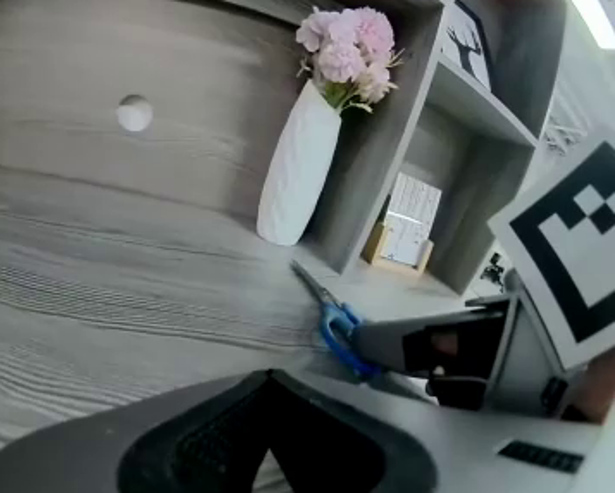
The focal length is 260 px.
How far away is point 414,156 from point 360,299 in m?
0.287

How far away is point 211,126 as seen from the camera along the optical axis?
1.044 feet

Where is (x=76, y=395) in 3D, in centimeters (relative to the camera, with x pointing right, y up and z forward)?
(-10.6, -7.3, 8.4)

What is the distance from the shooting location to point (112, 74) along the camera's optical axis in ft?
0.797

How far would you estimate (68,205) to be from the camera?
8.49 inches

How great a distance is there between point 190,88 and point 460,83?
0.335 m

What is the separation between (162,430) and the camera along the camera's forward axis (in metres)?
0.055

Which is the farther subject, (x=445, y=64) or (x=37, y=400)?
(x=445, y=64)

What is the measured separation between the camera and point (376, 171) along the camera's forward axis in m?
0.293

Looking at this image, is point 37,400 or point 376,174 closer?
point 37,400

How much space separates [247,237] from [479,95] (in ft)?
1.113

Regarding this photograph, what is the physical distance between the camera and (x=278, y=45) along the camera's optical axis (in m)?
0.295

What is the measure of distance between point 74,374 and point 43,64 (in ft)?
1.319

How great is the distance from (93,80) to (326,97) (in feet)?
0.996

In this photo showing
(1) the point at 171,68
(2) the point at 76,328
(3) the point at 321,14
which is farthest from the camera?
(1) the point at 171,68

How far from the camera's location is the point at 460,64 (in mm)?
290

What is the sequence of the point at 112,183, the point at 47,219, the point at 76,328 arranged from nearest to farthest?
1. the point at 76,328
2. the point at 47,219
3. the point at 112,183

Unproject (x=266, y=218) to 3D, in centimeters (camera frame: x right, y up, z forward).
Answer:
(-5.2, 3.6, 32.4)

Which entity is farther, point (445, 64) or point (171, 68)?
point (171, 68)

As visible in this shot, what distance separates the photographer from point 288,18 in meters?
0.267

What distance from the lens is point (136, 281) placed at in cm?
16.9

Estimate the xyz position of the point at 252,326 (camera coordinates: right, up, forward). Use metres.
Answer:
(-0.039, -0.059, 0.183)

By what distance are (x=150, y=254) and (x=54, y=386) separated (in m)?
0.144
